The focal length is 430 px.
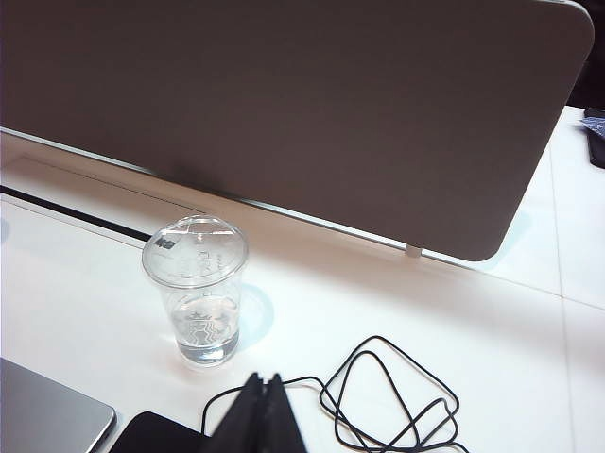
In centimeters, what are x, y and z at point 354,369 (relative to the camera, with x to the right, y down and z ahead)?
(5.1, 15.9, 47.2)

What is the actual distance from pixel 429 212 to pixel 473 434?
0.259 meters

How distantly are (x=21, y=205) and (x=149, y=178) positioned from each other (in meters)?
0.191

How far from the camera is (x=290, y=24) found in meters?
0.470

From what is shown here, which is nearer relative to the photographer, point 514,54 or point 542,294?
point 514,54

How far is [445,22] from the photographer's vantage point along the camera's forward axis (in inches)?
16.17

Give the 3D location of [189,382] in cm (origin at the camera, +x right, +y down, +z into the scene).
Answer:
(-12.3, 16.5, 45.0)

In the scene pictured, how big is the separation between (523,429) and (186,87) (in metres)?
0.562

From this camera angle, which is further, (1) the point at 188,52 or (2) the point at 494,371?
(1) the point at 188,52

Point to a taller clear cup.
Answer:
(198,293)

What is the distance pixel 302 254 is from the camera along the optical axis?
2.006 feet

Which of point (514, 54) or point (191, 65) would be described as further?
point (191, 65)

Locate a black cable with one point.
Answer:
(388, 397)

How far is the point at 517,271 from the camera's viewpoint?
0.607 metres

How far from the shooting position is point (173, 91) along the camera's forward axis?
1.940 feet

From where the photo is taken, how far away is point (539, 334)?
1.718 ft

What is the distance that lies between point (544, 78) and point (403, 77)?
0.133 meters

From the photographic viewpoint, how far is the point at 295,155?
22.86 inches

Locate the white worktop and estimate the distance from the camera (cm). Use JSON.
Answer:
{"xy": [474, 321], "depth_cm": 53.4}

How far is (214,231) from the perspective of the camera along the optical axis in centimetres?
41.2
